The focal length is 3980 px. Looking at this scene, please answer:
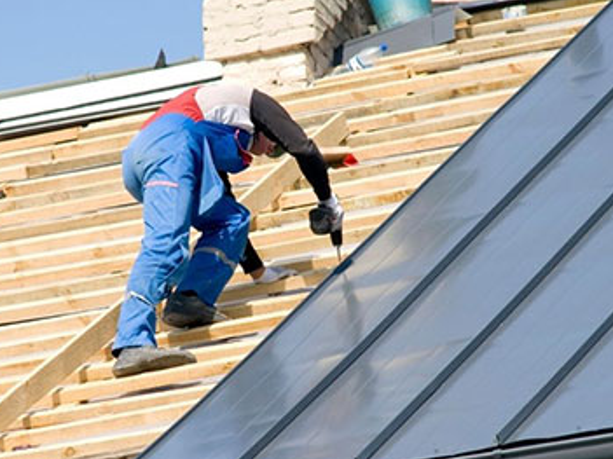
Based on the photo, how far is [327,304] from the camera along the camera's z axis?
49.4ft

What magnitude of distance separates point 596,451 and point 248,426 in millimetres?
2005

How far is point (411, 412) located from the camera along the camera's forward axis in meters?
12.6

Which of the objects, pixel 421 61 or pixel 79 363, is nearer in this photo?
pixel 79 363

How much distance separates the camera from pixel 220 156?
17.3 metres

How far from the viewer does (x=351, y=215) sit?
60.5ft

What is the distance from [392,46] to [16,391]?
9349 mm

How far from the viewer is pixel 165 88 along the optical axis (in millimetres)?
24716

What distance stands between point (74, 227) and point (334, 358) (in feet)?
20.0

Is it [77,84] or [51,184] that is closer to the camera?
[51,184]

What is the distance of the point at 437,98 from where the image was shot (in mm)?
21357

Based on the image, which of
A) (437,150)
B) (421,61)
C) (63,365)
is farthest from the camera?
(421,61)

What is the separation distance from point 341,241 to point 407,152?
2549mm

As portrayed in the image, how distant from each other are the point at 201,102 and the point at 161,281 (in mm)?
1266

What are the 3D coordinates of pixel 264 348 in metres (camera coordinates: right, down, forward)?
(-0.15, 0.44, 14.65)

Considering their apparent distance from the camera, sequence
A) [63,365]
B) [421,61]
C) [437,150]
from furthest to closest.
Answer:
[421,61] → [437,150] → [63,365]

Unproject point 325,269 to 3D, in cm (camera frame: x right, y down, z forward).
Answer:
(8, 18, 1746)

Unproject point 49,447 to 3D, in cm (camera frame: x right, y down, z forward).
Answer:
(-96, 82, 1492)

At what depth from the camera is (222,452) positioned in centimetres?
1280

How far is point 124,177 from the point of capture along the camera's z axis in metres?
17.3

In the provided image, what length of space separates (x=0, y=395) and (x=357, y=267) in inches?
64.8

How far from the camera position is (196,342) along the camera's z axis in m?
16.7

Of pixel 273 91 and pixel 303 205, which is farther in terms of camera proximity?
pixel 273 91
